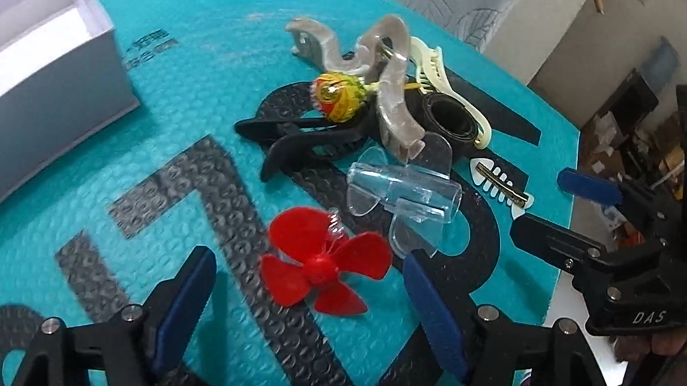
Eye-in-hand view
Ranking the objects by how close they appear to the image's bottom edge, closest first, does the wrapped lollipop at pixel [338, 90] rank above the red propeller at pixel [323, 268]?
=> no
Which has less clearance from the photo's bottom edge, the red propeller at pixel [323, 268] or the wrapped lollipop at pixel [338, 90]?
=> the red propeller
